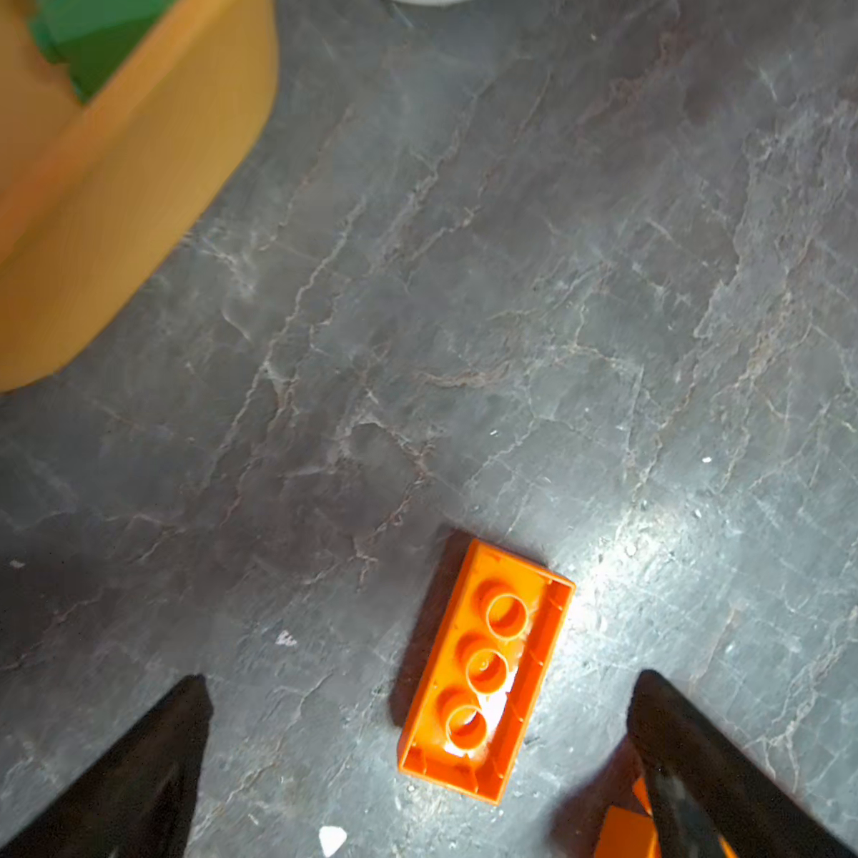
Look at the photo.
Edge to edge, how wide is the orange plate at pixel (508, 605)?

3.4 cm

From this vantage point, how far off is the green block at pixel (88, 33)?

11.1 cm

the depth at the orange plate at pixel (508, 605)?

14.5 cm

